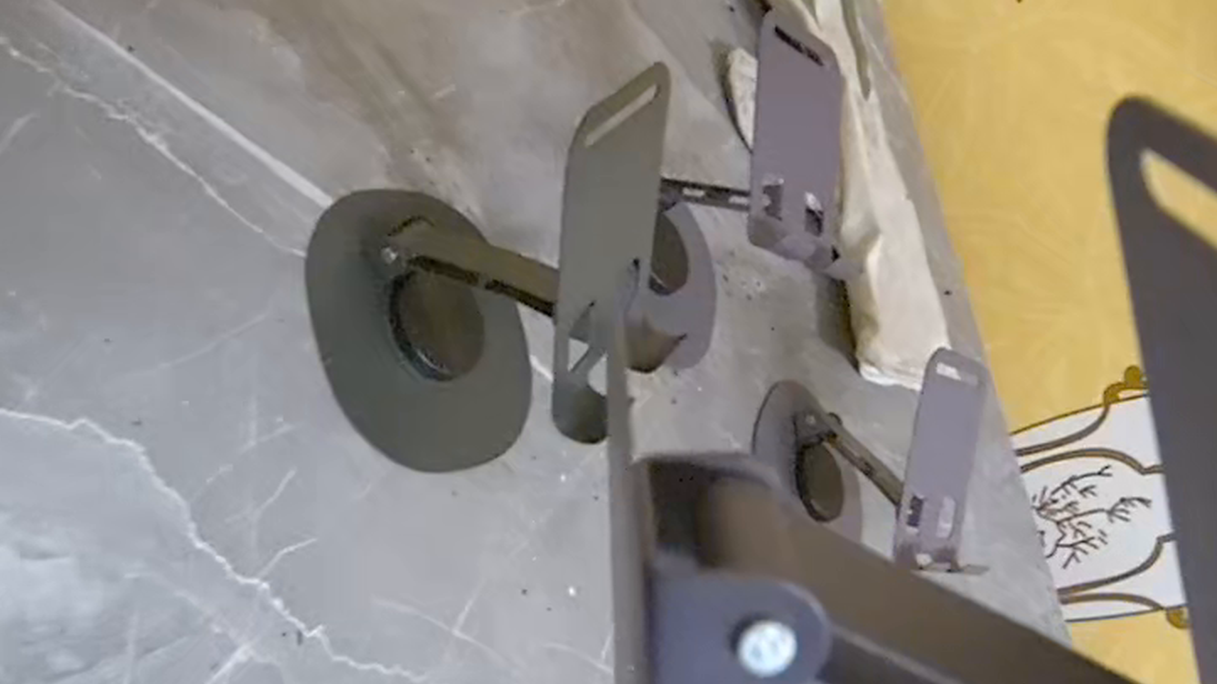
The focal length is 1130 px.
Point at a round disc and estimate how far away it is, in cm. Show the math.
Location: (432, 418)
Edge pixels: (382, 191), (452, 470)
Size in the image = √((452 − 382)² + (470 − 191)²) = 288 px
True size ≈ 8.1 cm
Distance = focal length × true size ÷ size in the image = 1130 × 8.1 ÷ 288 = 31.8 cm
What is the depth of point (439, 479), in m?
0.33
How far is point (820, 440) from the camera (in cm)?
49.4
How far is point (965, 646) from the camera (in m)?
0.09
